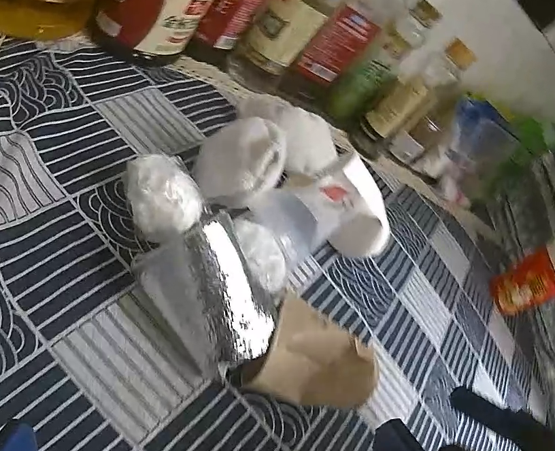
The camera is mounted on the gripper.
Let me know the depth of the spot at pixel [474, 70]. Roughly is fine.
545 millimeters
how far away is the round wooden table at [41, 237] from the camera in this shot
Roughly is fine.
I can't see the round wooden table here.
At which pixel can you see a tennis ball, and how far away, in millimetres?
No tennis ball in view, so I can't say.
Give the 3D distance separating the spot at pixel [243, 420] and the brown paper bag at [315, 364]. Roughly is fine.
57 millimeters
